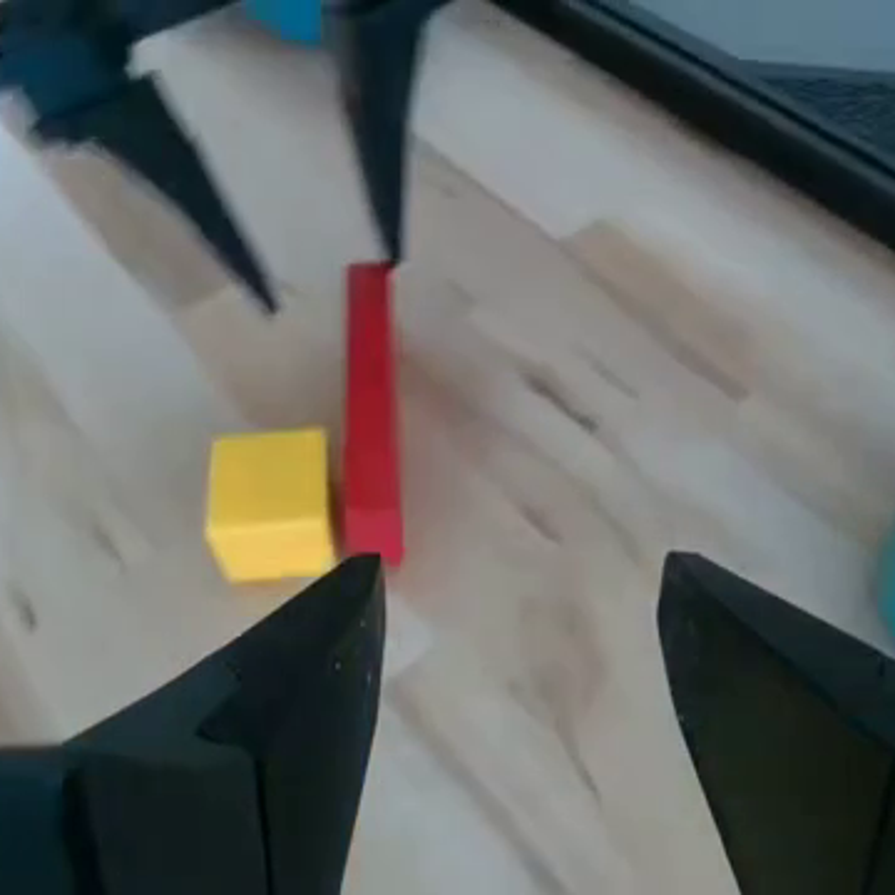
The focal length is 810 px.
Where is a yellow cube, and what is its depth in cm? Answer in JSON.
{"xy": [272, 543], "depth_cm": 20.6}
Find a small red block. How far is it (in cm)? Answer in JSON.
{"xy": [371, 456], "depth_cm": 21.3}
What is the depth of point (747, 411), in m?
0.257
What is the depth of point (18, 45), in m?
0.184
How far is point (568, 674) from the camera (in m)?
0.208
